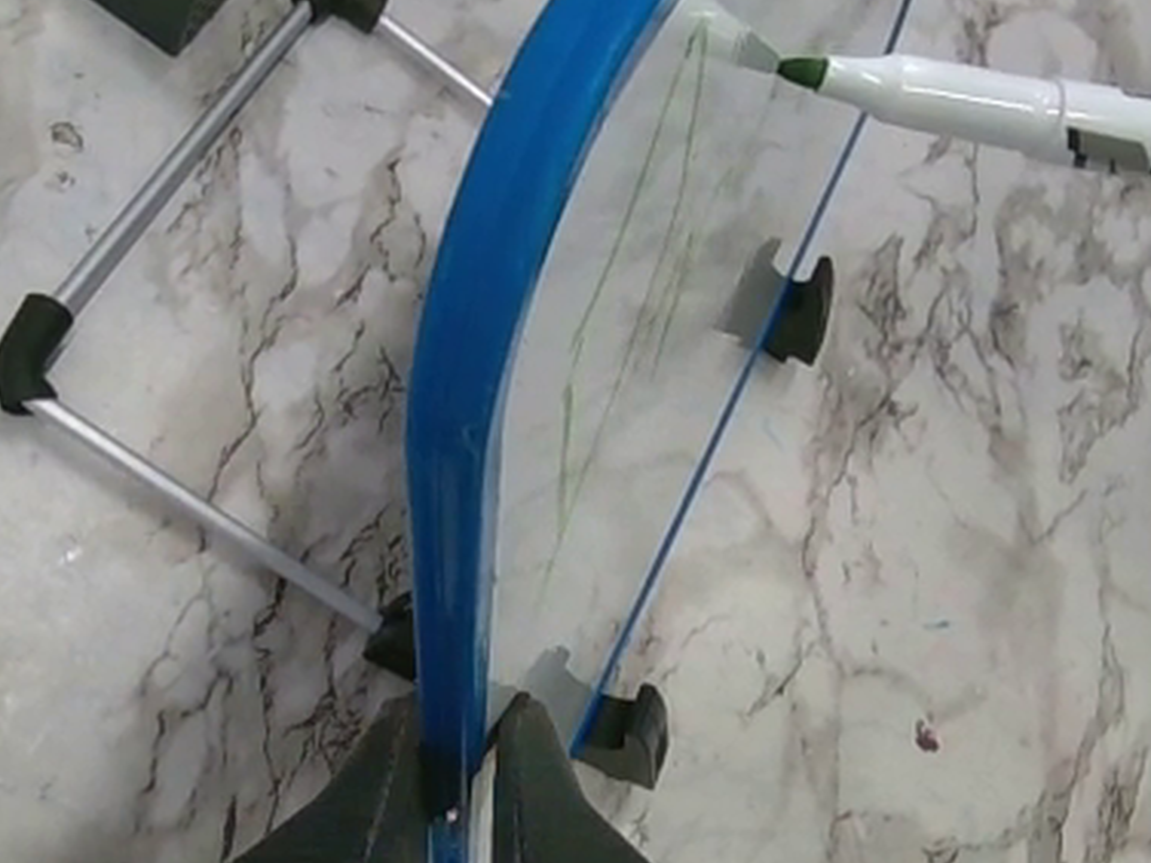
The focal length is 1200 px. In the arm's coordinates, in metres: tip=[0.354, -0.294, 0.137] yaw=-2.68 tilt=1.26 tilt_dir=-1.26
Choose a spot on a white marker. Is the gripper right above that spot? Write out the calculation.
White marker: at (1094, 127)
Where the gripper would land: (247, 846)
Gap right in the picture ~ 0.056 m
Gap up in the picture ~ 0.067 m
Picture right, in the arm's axes = (cos(yaw), sin(yaw)) = (cos(-2.68), sin(-2.68)) = (-0.895, -0.445)
Picture up, in the arm's axes = (-sin(yaw), cos(yaw)) = (0.445, -0.895)
Move = gap right * picture right + gap up * picture up = 0.056 * (-0.895, -0.445) + 0.067 * (0.445, -0.895) = (-0.020, -0.085) m
New position = tip + move = (0.354, -0.294) + (-0.020, -0.085) = (0.334, -0.379) m
Distance to move = sqrt((-0.020)**2 + (-0.085)**2) = 0.087 m
Lined up (within 0.02 m)? 0.087 >= 0.02, so no
